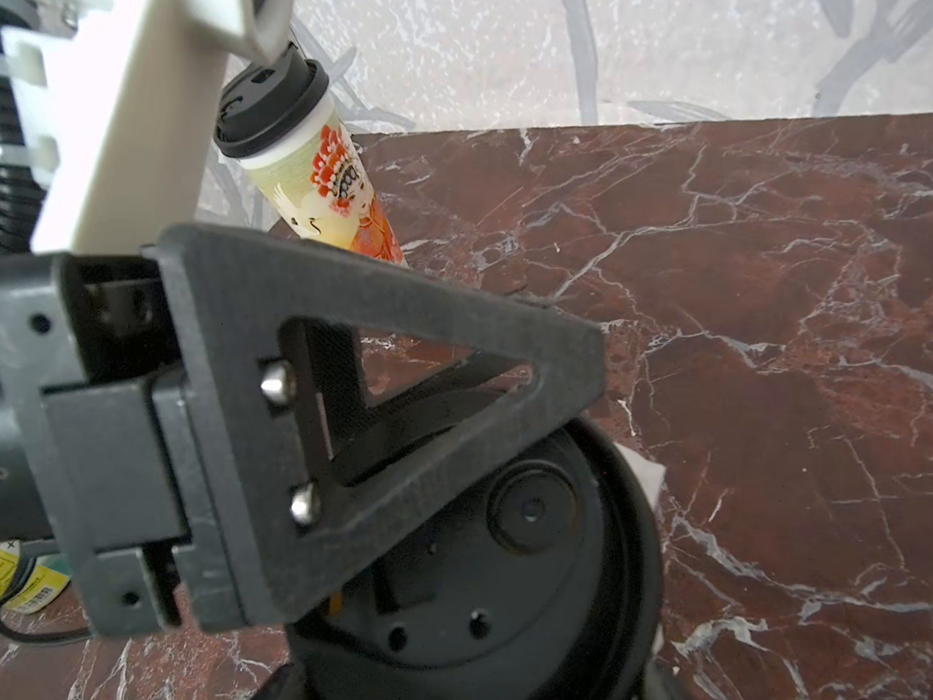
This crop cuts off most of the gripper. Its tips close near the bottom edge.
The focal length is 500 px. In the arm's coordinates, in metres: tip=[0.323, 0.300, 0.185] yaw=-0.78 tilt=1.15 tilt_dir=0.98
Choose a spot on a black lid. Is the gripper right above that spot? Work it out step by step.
Black lid: at (488, 643)
Spot straight below the gripper: (469, 685)
Error right in the picture ≈ 0.006 m
Error up in the picture ≈ 0.006 m
Picture right, in the arm's axes = (cos(yaw), sin(yaw)) = (cos(-0.78), sin(-0.78)) = (0.711, -0.703)
Picture up, in the arm's axes = (-sin(yaw), cos(yaw)) = (0.703, 0.711)
Move = error right * picture right + error up * picture up = 0.006 * (0.711, -0.703) + 0.006 * (0.703, 0.711) = (0.008, 0.000) m
Target = tip + move = (0.323, 0.300) + (0.008, 0.000) = (0.331, 0.300) m
Distance to move = sqrt(0.008^2 + 0.000^2) = 0.008 m
Lined up (within 0.02 m)? 0.008 < 0.02, so yes
